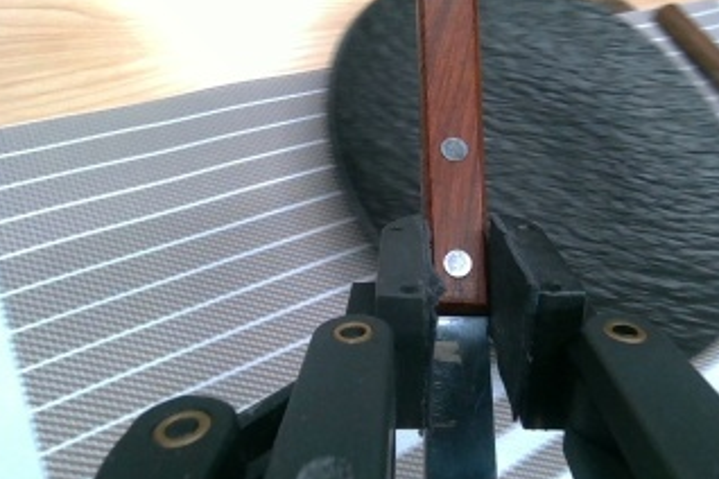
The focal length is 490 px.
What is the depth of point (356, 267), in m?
0.19
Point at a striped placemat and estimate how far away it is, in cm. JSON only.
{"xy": [179, 247], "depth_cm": 17.3}
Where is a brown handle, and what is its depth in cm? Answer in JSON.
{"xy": [688, 35], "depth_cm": 31.0}
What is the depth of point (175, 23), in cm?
23.9
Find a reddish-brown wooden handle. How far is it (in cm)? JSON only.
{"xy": [455, 193], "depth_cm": 9.9}
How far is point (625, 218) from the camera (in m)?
0.23
